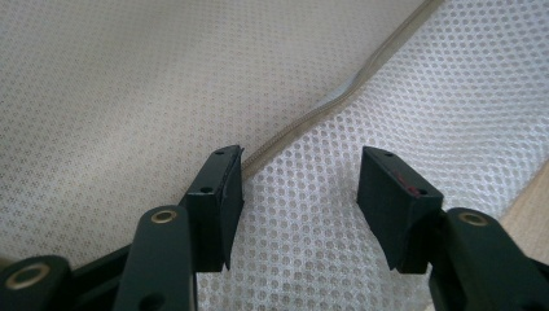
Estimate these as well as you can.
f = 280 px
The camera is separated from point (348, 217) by 9cm.
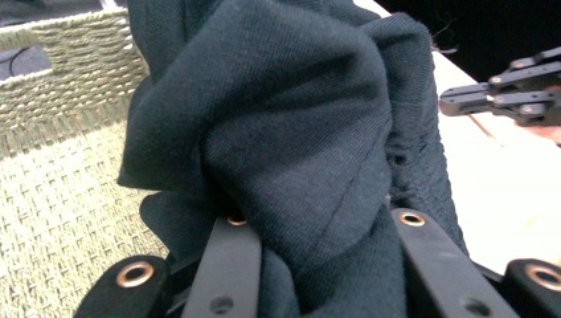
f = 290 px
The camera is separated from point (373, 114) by 8cm.
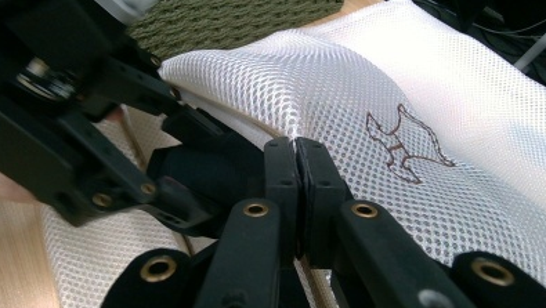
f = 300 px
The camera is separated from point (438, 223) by 15cm.
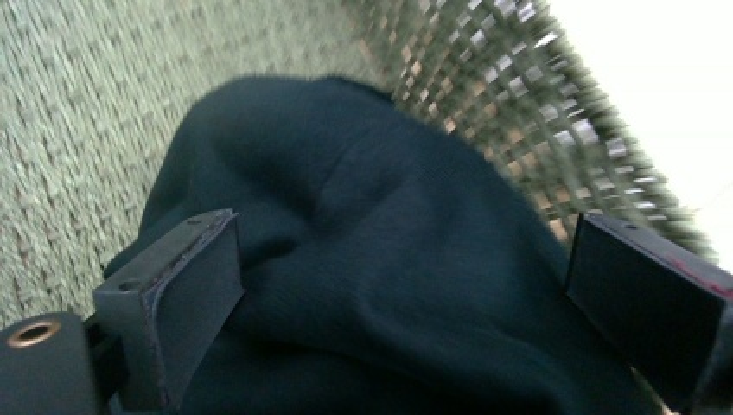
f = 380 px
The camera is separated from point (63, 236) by 19cm.
